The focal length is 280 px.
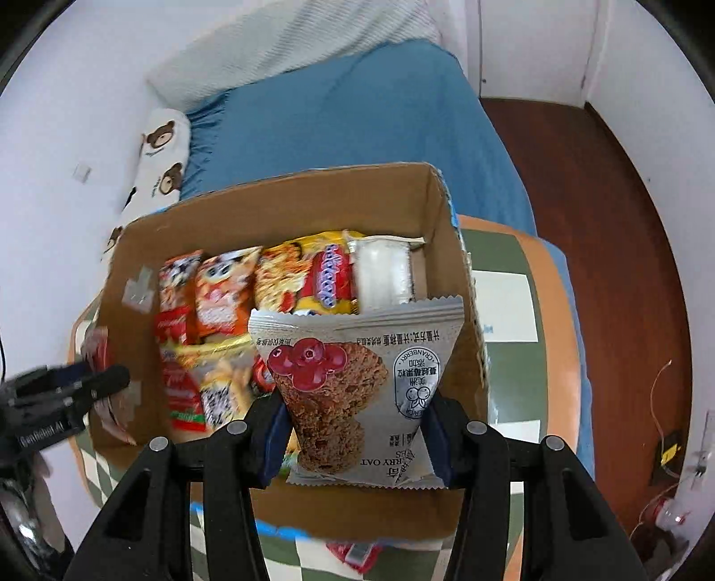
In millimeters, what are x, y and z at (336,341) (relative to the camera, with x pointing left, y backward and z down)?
(7, -96, 14)

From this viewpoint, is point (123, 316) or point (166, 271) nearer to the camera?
point (123, 316)

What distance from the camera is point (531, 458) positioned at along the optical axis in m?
0.061

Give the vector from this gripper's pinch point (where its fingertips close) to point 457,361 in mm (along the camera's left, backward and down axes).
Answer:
(-59, -25, -1)

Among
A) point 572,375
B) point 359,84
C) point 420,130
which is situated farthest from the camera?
point 359,84

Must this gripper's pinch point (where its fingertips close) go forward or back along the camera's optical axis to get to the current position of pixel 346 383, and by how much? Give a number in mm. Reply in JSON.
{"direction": "back", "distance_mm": 36}

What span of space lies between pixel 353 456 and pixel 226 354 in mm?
180

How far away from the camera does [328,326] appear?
3.84 inches

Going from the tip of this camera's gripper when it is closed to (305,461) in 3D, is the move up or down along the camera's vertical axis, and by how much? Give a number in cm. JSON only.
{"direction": "down", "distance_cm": 3.2}

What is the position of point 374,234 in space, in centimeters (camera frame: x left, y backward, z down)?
(-1.6, -24.0, -6.0)

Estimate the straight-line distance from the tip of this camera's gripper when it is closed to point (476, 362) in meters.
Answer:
0.064

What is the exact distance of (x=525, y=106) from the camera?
1106mm

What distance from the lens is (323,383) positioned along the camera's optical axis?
0.094m

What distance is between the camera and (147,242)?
0.238 m

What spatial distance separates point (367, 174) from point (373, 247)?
65mm

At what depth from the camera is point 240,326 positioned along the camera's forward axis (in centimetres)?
23.3

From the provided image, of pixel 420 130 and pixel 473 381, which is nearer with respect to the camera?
pixel 473 381

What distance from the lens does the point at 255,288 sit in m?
0.246

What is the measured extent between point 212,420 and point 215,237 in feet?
0.567

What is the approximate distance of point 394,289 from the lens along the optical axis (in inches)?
8.38

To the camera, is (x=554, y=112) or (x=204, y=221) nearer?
(x=204, y=221)

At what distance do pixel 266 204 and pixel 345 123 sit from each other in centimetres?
72.0

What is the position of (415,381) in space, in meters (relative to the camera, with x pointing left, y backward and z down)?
(-0.020, -0.091, 0.027)

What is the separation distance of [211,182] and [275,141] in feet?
0.928

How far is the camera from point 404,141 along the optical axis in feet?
2.140

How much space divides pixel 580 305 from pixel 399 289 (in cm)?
103.6

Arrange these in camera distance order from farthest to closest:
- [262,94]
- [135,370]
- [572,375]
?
1. [262,94]
2. [135,370]
3. [572,375]
